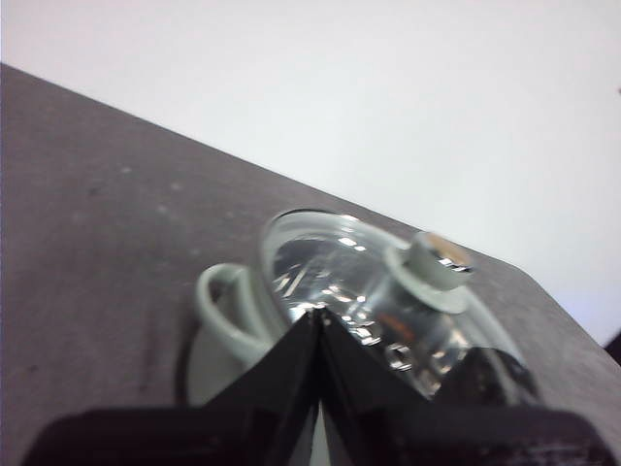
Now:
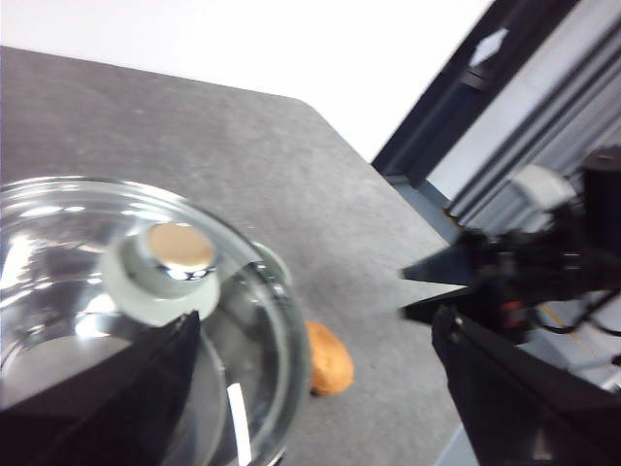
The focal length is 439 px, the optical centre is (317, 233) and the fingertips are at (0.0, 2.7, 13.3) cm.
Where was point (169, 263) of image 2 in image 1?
[441, 255]
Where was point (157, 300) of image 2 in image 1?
[427, 285]
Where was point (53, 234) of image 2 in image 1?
[344, 259]
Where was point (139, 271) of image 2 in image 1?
[414, 258]
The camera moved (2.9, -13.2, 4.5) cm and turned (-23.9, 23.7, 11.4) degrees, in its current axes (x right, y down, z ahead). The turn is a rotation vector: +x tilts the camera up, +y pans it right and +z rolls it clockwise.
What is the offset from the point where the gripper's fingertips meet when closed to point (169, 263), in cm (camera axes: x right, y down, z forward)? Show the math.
Same point in image 1: (441, 255)
Lens distortion: small
Corrected for the turn = (441, 255) rotated by (23.9, -23.7, -11.4) degrees = (239, 57)
Parallax in y = 57 - 263 = -206 px
Pixels from centre = 57 - 233 = -176 px
Depth = (focal length * move down - pixels from centre * move ahead) / parallax = (439 * (-13.2) - (-176) * 4.5) / (-206) = (-5794.8 - (-792)) / (-206) = -5002.8 / (-206) = 24.3 cm
Right of the camera = (x - centre x) * depth / focal length = (169 - 317) * 24.3 / 439 = -8.2 cm
Down from the camera = (y - centre y) * depth / focal length = (263 - 233) * 24.3 / 439 = 1.7 cm
Offset = (right, down, depth) - fingertips = (-8.2, 1.7, 24.3) - (0.0, 2.7, 13.3) = (-8.2, -1.0, 11.0) cm
Between the fingers? no
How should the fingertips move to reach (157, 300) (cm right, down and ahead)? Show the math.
Same point in image 1: (427, 285)
Lens distortion: small
Corrected for the turn = (427, 285) rotated by (23.9, -23.7, -11.4) degrees = (231, 92)
Parallax in y = 92 - 300 = -208 px
Pixels from centre = 92 - 233 = -141 px
Depth = (focal length * move down - pixels from centre * move ahead) / parallax = (439 * (-13.2) - (-141) * 4.5) / (-208) = (-5794.8 - (-634.5)) / (-208) = -5160.3 / (-208) = 24.8 cm
Right of the camera = (x - centre x) * depth / focal length = (157 - 317) * 24.8 / 439 = -9.0 cm
Down from the camera = (y - centre y) * depth / focal length = (300 - 233) * 24.8 / 439 = 3.8 cm
Offset = (right, down, depth) - fingertips = (-9.0, 3.8, 24.8) - (0.0, 2.7, 13.3) = (-9.0, 1.1, 11.5) cm
Between the fingers? no
